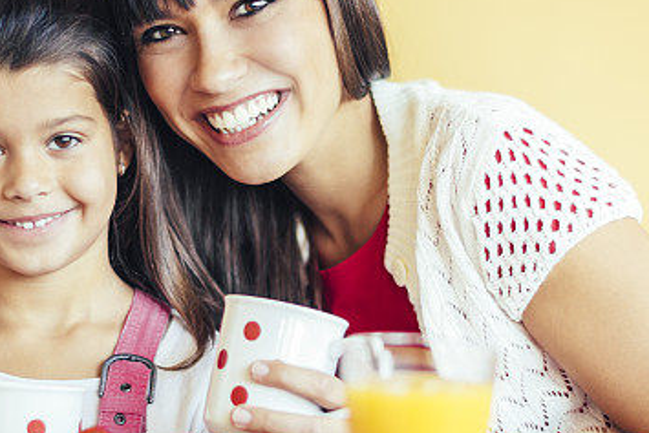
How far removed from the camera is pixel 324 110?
1584 mm

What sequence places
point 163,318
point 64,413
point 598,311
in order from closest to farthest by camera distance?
point 64,413 < point 598,311 < point 163,318

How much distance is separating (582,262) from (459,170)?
0.56ft

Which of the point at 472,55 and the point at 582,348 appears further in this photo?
the point at 472,55

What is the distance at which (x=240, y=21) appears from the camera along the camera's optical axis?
1.50 metres

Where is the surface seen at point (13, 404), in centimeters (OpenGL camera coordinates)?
(-25, -15, -108)

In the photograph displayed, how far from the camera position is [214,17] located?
1.48m

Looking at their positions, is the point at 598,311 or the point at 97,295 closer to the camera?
the point at 598,311

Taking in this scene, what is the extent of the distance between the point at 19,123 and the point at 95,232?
0.15 meters

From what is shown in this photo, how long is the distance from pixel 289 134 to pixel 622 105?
1.44 meters

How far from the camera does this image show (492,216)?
53.2 inches

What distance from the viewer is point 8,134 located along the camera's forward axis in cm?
147

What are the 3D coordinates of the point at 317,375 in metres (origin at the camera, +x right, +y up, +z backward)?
(-0.01, -0.14, -1.17)

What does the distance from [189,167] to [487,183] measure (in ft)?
1.53

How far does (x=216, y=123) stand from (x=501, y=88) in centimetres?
152

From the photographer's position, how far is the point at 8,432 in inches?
42.5

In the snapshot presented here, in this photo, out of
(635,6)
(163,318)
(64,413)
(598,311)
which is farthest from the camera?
(635,6)

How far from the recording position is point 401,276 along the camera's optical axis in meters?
1.50

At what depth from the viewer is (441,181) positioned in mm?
1411

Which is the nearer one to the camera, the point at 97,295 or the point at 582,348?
the point at 582,348

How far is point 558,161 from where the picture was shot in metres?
1.36

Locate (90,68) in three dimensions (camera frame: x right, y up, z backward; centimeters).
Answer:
(-27, 17, -154)

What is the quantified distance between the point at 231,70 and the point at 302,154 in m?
0.14
